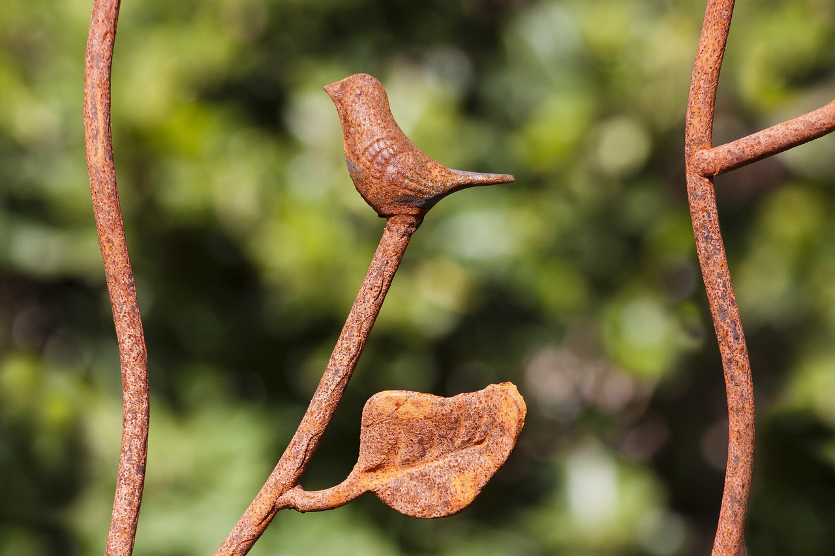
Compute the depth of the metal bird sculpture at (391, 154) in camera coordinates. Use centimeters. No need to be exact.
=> approximately 33 centimeters
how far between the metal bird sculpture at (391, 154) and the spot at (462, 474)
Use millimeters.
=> approximately 99 millimeters
